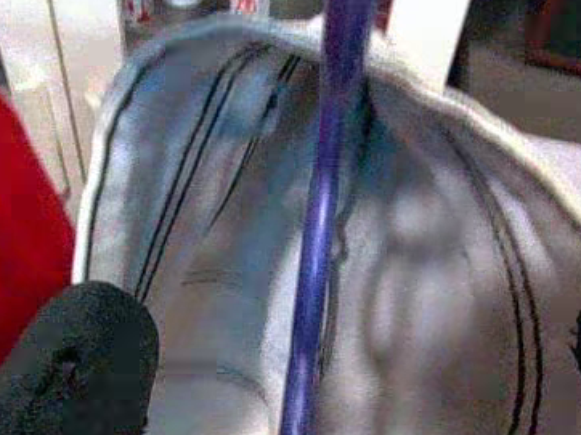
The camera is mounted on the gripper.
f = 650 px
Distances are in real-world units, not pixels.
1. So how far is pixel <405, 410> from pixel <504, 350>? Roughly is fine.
~5 cm
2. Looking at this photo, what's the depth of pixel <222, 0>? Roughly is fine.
~71 cm
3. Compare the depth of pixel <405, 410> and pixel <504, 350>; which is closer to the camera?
pixel <504, 350>
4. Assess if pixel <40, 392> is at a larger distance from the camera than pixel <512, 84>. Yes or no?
no
